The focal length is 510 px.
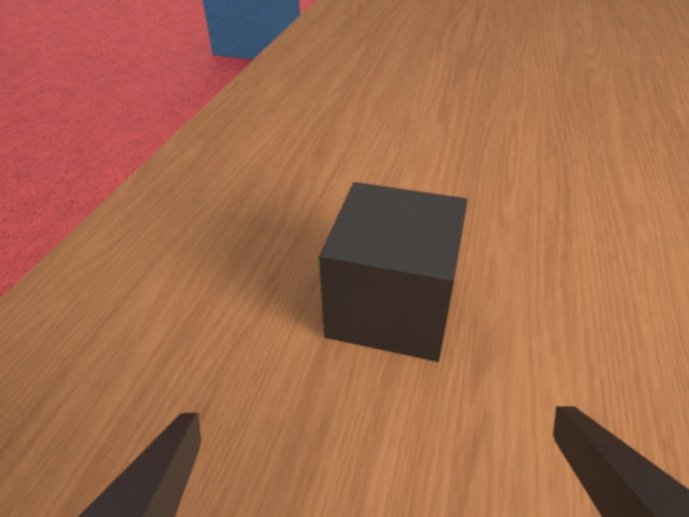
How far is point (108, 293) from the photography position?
0.228m

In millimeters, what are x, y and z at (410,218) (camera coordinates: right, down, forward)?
(25, -15, 189)

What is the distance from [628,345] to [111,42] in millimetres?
2554

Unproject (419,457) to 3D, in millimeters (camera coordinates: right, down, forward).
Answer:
(25, 66, 170)

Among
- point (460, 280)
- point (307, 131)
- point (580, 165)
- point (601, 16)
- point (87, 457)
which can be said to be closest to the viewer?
point (87, 457)

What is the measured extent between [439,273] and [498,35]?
364mm

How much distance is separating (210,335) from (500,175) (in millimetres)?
183

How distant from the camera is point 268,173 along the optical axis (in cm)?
29.6

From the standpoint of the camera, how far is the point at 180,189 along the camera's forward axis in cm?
28.6

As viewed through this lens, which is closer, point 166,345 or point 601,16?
point 166,345

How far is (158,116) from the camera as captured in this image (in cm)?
174.3

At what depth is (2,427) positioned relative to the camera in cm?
18.1

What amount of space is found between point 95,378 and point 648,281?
0.236 m

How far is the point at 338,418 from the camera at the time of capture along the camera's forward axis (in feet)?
0.594

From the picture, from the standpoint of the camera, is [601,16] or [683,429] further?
[601,16]

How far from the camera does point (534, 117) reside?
340 millimetres

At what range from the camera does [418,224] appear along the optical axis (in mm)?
187
